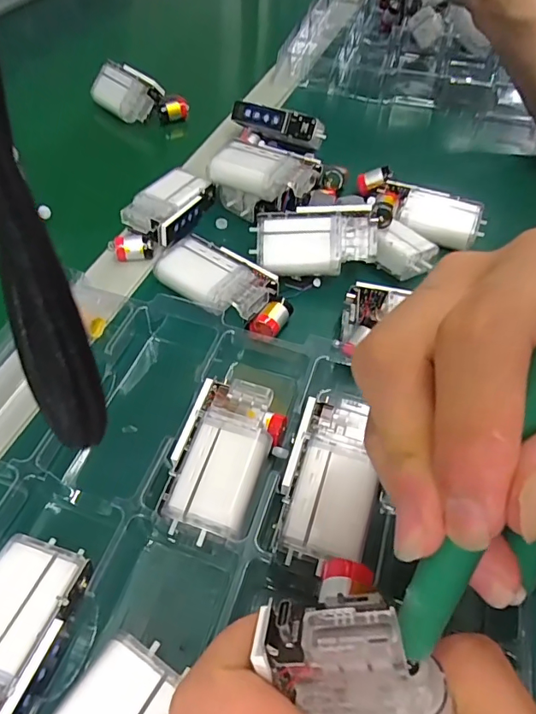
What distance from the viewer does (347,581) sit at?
0.481 ft

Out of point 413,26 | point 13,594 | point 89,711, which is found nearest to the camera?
point 89,711

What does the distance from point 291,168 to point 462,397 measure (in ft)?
0.96

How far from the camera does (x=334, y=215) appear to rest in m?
0.32

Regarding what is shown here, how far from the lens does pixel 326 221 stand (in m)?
0.32

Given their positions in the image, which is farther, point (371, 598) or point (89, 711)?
point (89, 711)

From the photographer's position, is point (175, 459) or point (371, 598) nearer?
point (371, 598)

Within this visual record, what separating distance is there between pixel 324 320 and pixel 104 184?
1688 mm

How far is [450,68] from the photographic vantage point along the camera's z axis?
0.59 m

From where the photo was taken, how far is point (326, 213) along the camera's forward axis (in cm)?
32.5

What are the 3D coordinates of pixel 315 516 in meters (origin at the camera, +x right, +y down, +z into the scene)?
(0.021, 0.073, 0.216)

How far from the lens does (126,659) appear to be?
17.2 centimetres

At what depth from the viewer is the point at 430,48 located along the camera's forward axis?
588mm

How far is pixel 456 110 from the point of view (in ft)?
1.63

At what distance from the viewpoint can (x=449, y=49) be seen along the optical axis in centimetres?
58.3

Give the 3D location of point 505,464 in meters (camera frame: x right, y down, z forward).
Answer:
(0.048, 0.022, 0.099)

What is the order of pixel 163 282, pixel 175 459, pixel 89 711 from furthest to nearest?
pixel 163 282 → pixel 175 459 → pixel 89 711

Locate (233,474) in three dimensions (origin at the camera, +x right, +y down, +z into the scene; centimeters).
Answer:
(-1.7, 5.7, 22.6)

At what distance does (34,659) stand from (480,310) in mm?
192

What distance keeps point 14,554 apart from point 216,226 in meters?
0.28

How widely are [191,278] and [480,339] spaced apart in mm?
240

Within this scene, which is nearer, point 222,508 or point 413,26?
point 222,508

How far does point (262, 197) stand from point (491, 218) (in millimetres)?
222
